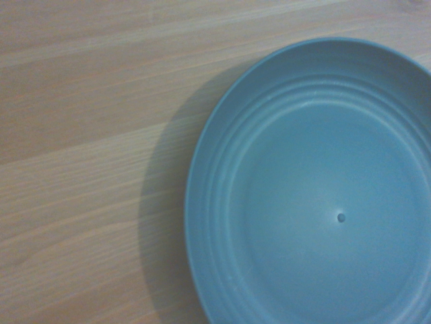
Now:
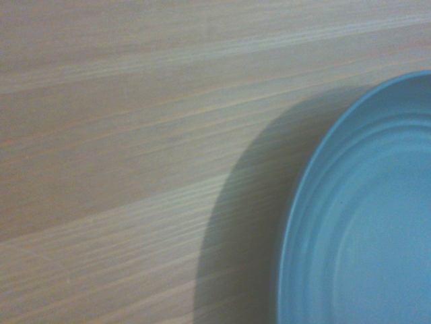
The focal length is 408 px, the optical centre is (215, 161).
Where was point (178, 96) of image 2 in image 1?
[129, 66]
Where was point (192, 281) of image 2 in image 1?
[138, 198]
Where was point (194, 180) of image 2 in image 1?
[140, 127]
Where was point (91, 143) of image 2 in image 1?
[64, 100]
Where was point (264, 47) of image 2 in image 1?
[200, 28]
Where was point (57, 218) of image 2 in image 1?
[40, 150]
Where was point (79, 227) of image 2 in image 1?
[55, 156]
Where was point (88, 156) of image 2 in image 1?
[61, 109]
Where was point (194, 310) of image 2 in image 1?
[138, 216]
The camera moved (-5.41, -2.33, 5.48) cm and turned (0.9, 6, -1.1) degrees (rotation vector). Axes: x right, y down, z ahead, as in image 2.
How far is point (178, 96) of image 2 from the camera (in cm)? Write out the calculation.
Same point in image 1: (129, 66)
Lens distortion: small
Without the rotation = (129, 66) rotated by (-0.9, -6, 1.1) degrees = (85, 68)
Parallax in x = 85 - 178 = -93 px
Pixels from centre = 85 - 215 = -130 px
Depth = (focal length * move right - pixels from centre * move ahead) / parallax = (408 * (-5.41) - (-130) * 5.48) / (-93) = (-2207.28 - (-712.4)) / (-93) = -1494.88 / (-93) = 16.1 cm
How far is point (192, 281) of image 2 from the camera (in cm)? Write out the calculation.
Same point in image 1: (138, 198)
Lens distortion: small
Without the rotation = (138, 198) rotated by (-0.9, -6, 1.1) degrees = (92, 204)
Parallax in x = 92 - 192 = -100 px
Pixels from centre = 92 - 215 = -123 px
Depth = (focal length * move right - pixels from centre * move ahead) / parallax = (408 * (-5.41) - (-123) * 5.48) / (-100) = (-2207.28 - (-674.04)) / (-100) = -1533.24 / (-100) = 15.3 cm
